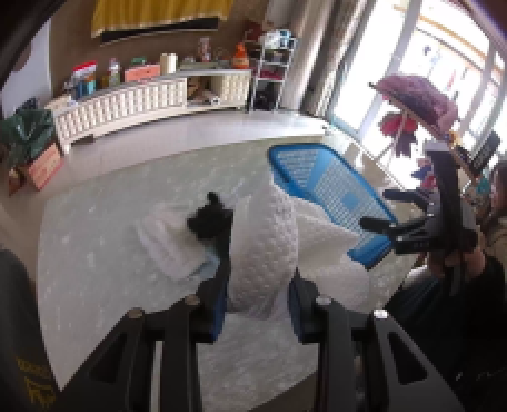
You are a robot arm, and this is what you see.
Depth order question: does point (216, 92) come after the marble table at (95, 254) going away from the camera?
yes
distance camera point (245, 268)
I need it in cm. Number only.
9.2
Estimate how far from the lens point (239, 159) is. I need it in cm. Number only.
51.1
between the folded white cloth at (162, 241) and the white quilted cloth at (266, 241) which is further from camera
folded white cloth
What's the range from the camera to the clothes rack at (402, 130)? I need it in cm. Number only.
73.5
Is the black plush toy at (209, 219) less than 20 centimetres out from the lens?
no
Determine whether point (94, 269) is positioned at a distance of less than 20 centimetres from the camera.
no
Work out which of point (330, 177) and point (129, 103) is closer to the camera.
point (330, 177)
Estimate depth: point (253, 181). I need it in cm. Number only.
47.1
